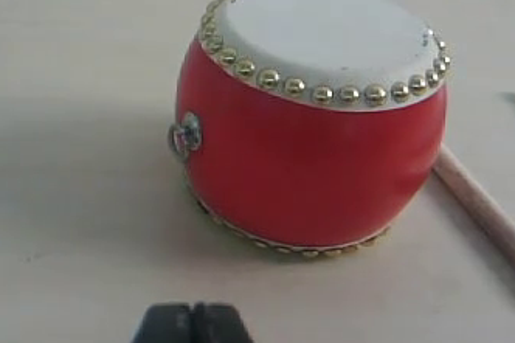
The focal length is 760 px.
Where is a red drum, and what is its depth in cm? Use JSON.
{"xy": [306, 135], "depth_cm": 34.4}
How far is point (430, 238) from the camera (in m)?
0.426
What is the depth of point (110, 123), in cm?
48.8
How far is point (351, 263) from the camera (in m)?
0.402
